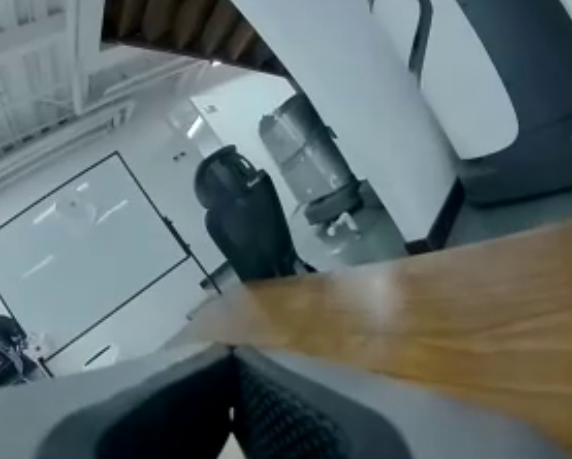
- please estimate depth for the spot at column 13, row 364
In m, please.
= 1.87
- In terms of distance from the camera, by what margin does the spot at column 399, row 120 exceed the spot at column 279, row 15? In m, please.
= 0.22
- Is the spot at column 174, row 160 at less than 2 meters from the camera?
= No.
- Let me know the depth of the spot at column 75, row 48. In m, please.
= 1.72
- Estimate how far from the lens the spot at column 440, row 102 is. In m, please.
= 1.09
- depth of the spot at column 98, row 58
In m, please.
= 2.02
